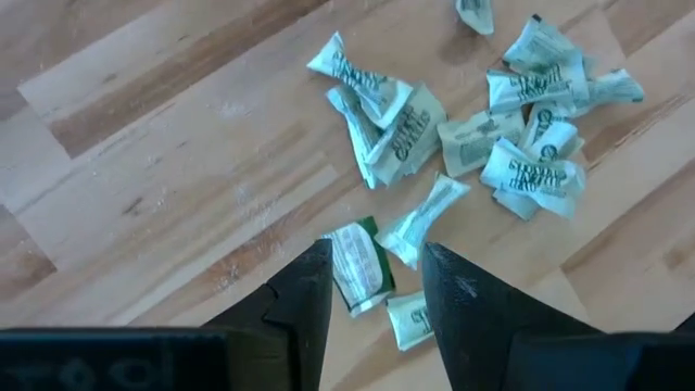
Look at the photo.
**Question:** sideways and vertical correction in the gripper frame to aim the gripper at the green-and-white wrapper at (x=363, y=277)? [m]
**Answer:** Move the gripper 0.003 m left and 0.059 m down.

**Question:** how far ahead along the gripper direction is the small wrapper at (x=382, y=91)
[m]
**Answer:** Roughly 0.103 m ahead of the tips.

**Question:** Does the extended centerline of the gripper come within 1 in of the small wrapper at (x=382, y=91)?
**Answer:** No.

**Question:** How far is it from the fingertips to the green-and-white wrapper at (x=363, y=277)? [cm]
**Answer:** It measures 10.1 cm.

